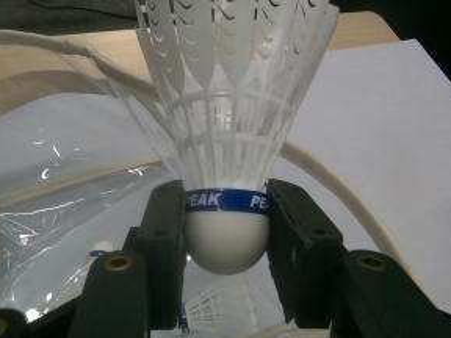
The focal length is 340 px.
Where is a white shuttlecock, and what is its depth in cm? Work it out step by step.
Position in the image: (218, 312)
Edges: (207, 288), (223, 336)
Size in the image = √((223 − 207)² + (336 − 288)²) = 51 px
Real size ≈ 4.1 cm
Depth = focal length × real size ÷ size in the image = 340 × 4.1 ÷ 51 = 27.3 cm
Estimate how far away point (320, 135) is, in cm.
45.8
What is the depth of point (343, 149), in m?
0.457
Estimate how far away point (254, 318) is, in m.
0.282
